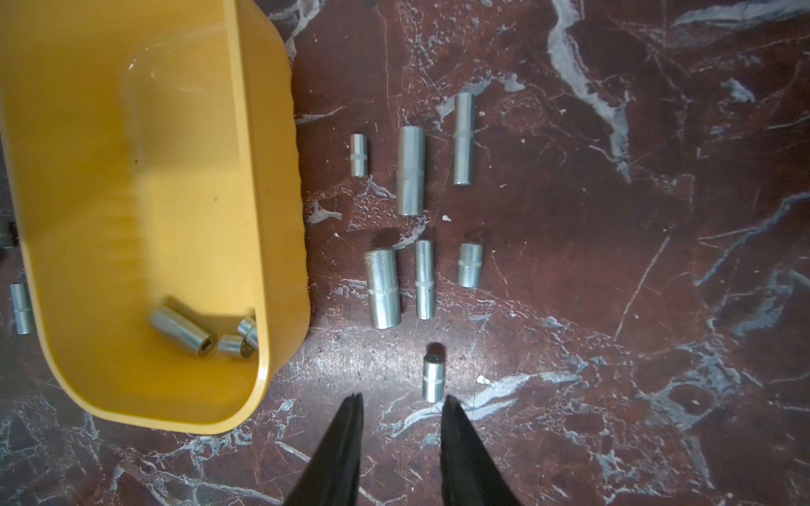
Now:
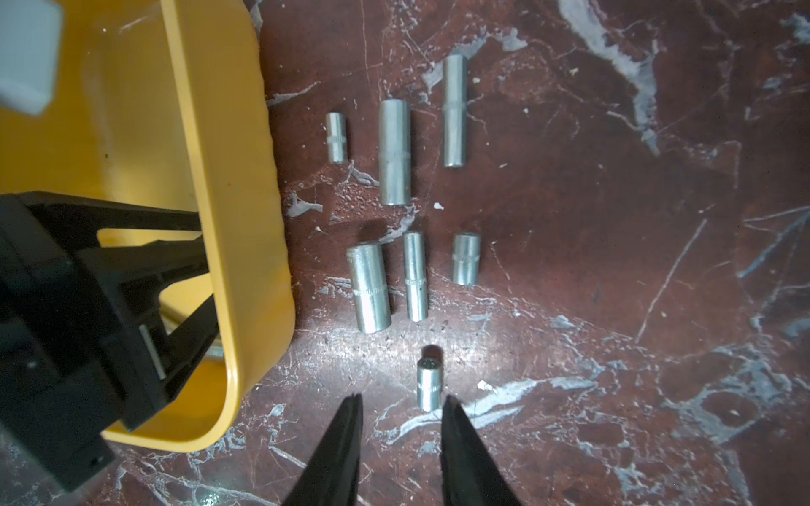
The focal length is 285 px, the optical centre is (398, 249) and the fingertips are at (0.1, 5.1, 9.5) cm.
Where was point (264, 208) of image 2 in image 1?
[290, 214]
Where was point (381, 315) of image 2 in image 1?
[393, 313]
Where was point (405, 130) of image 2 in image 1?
[420, 152]
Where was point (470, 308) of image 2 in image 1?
[472, 309]
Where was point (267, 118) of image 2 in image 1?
[295, 134]
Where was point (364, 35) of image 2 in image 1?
[387, 70]
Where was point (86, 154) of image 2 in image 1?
[117, 159]
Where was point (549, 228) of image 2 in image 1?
[541, 240]
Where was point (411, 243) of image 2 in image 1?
[422, 249]
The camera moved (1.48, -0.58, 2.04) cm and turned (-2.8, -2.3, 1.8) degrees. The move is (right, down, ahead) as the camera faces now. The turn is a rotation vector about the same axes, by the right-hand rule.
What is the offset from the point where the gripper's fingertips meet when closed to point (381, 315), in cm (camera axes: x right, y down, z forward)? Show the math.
Match in image 1: (393, 313)
Lens distortion: small
With the camera's turn undone = (393, 313) rotated by (2.8, 2.3, -1.8) degrees = (406, 298)
Shift in x = 406 - 381 = 25 px
Pixels from centre = 406 - 398 = 8 px
Depth = (focal length * move right - pixels from centre * move ahead) / shift = (285 * 1.48 - 8 * 2.04) / 25 = (421.8 - 16.32) / 25 = 405.48 / 25 = 16.2 cm
Right of the camera ≈ -1.0 cm
Down from the camera ≈ 3.5 cm
From the fingertips = (right, down, depth) - fingertips = (-1.0, 3.5, 16.2) - (0.1, 5.1, 9.5) = (-1.1, -1.6, 6.7) cm
Between the fingers? no
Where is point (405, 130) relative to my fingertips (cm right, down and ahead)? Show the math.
Match in image 1: (420, 152)
Lens distortion: small
With the camera's turn undone = (420, 152) rotated by (2.8, 2.3, -1.8) degrees = (429, 135)
Shift in x = 429 - 405 = 24 px
Pixels from centre = 429 - 398 = 31 px
Depth = (focal length * move right - pixels from centre * move ahead) / shift = (285 * 1.48 - 31 * 2.04) / 24 = (421.8 - 63.24) / 24 = 358.56 / 24 = 14.9 cm
Right of the camera ≈ 0.4 cm
Down from the camera ≈ -5.8 cm
From the fingertips = (right, down, depth) - fingertips = (0.4, -5.8, 14.9) - (0.1, 5.1, 9.5) = (0.3, -10.9, 5.4) cm
Between the fingers? no
